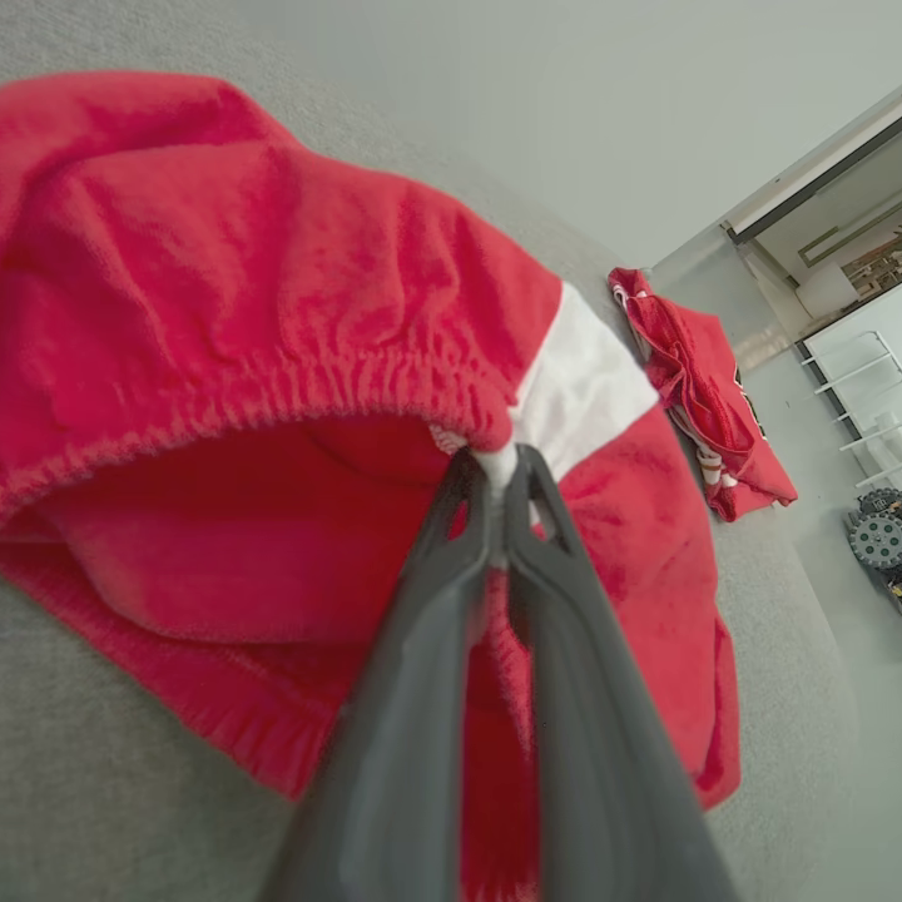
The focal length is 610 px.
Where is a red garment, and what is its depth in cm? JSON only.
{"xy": [84, 333], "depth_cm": 8.2}
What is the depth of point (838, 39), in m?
0.78
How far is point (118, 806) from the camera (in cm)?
10.6
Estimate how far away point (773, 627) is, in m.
0.39
